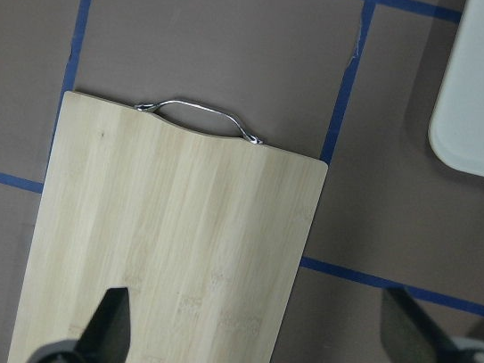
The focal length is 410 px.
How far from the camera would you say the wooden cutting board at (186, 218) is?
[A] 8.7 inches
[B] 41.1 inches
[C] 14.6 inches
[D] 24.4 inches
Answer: C
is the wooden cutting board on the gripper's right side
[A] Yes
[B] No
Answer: B
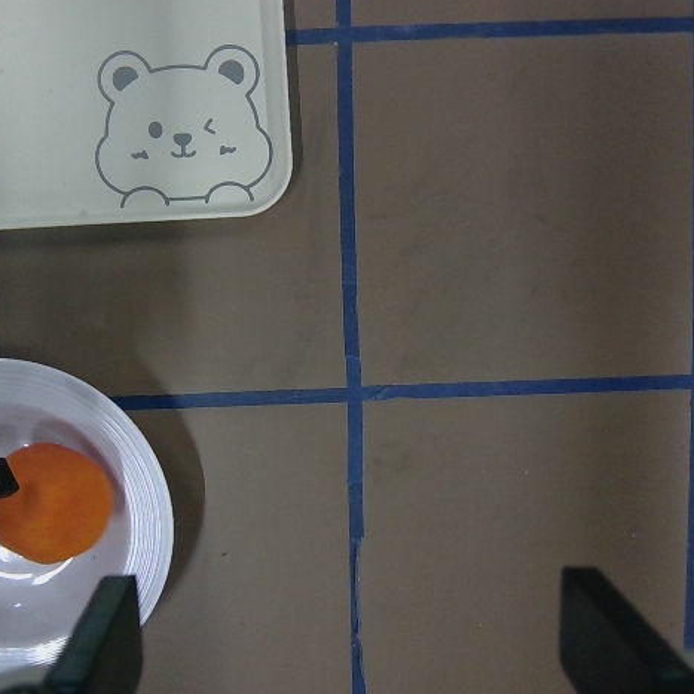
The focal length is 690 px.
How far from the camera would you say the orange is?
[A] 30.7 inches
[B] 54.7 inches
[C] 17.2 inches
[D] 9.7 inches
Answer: C
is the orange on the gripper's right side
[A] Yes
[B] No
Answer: B
